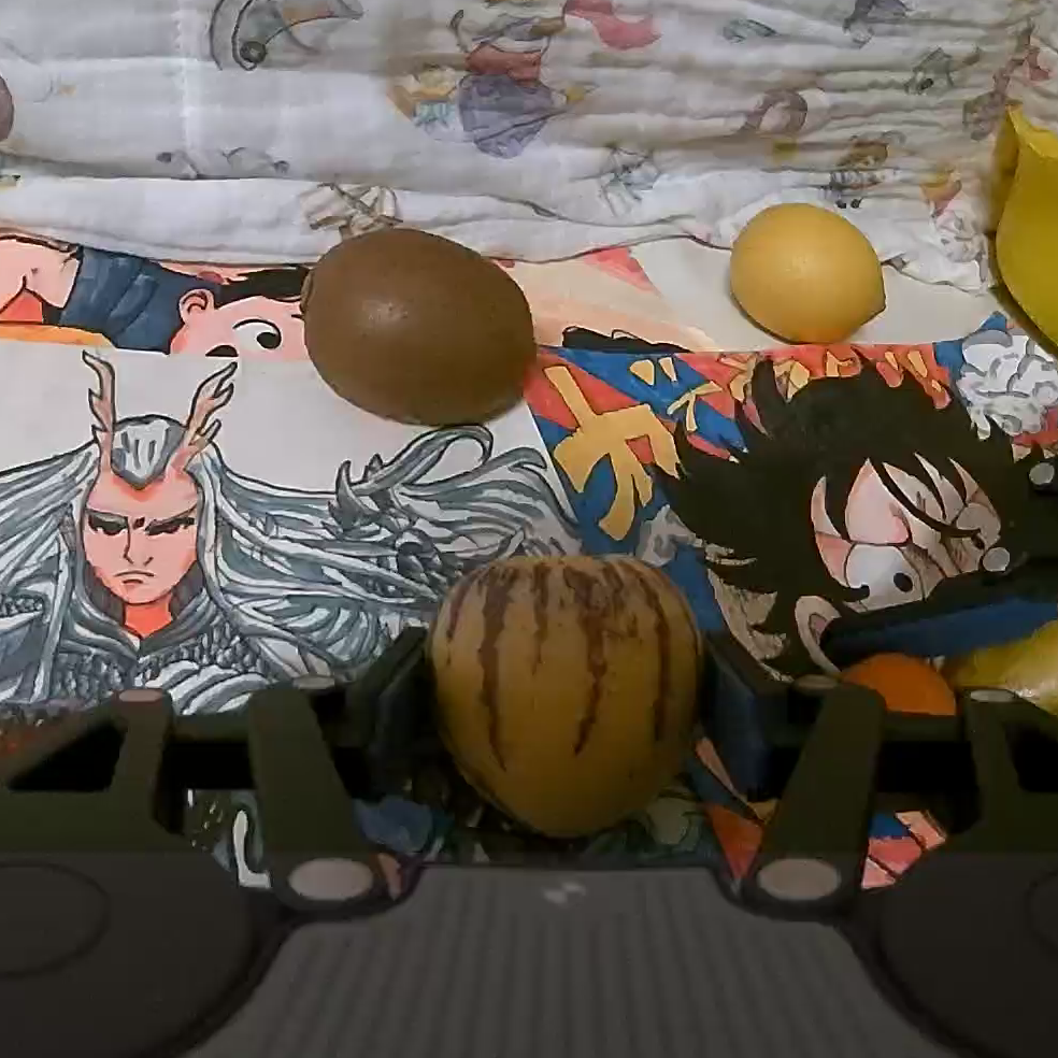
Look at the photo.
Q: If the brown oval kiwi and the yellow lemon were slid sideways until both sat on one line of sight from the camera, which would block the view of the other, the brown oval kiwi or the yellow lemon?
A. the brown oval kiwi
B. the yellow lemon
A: A
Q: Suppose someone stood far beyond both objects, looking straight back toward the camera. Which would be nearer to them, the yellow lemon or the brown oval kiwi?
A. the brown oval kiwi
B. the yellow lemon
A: B
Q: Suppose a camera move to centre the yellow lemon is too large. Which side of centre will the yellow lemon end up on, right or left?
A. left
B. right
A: A
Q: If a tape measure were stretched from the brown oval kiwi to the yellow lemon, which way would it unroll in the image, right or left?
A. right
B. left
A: A
